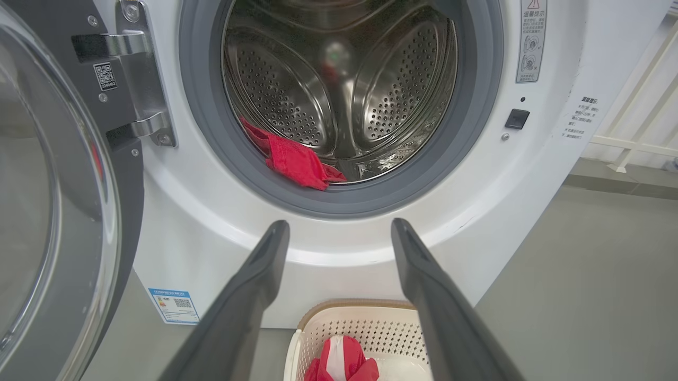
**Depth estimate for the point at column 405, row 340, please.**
about 462 millimeters

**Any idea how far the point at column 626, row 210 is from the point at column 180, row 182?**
about 1751 millimeters

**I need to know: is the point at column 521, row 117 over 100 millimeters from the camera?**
yep

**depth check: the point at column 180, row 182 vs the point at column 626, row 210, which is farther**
the point at column 626, row 210

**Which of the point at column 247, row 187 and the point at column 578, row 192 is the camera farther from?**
the point at column 578, row 192

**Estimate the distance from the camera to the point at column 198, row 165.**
about 328 millimeters

